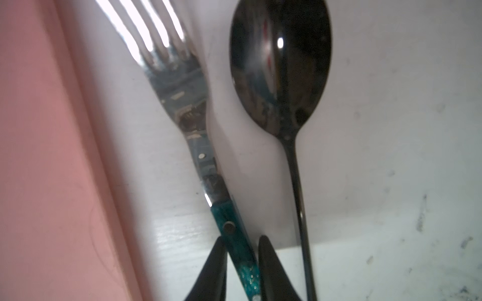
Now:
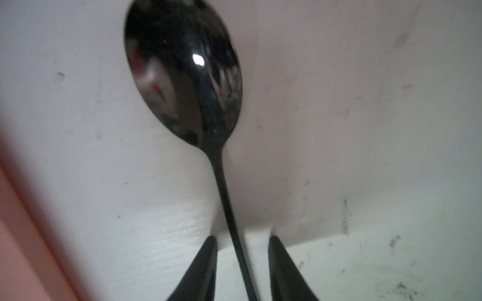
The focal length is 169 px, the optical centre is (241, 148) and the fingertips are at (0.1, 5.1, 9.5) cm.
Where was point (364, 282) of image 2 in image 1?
[428, 284]
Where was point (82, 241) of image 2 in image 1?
[153, 216]
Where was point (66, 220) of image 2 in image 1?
[142, 193]
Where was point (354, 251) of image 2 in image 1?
[424, 249]
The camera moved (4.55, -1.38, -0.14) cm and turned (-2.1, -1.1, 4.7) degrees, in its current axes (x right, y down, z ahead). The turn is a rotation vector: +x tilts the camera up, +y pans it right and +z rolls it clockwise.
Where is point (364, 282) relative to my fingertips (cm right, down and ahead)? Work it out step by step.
Match in image 1: (428, 284)
Lens distortion: small
Without the rotation = (428, 284) rotated by (2.1, 1.1, -4.7) degrees = (440, 261)
Parallax in x = 440 - 364 = 76 px
Pixels from centre = 440 - 241 = 199 px
Depth = (focal length · move right - pixels from centre · move ahead) / parallax = (169 · 4.55 - 199 · (-0.14)) / 76 = (768.95 - (-27.86)) / 76 = 796.81 / 76 = 10.5 cm
Right of the camera ≈ 7.6 cm
Down from the camera ≈ 7.8 cm
Offset = (right, down, depth) - fingertips = (7.6, 7.8, 10.5) - (0.1, 5.1, 9.5) = (7.5, 2.7, 1.0) cm
Between the fingers? no
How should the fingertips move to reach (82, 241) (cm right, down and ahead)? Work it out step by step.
Match in image 1: (153, 216)
Lens distortion: small
Without the rotation = (153, 216) rotated by (2.1, 1.1, -4.7) degrees = (164, 215)
Parallax in x = 164 - 82 = 82 px
Pixels from centre = 164 - 241 = -77 px
Depth = (focal length · move right - pixels from centre · move ahead) / parallax = (169 · 4.55 - (-77) · (-0.14)) / 82 = (768.95 - 10.78) / 82 = 758.17 / 82 = 9.2 cm
Right of the camera ≈ -8.7 cm
Down from the camera ≈ 4.7 cm
Offset = (right, down, depth) - fingertips = (-8.7, 4.7, 9.2) - (0.1, 5.1, 9.5) = (-8.8, -0.4, -0.3) cm
Between the fingers? no
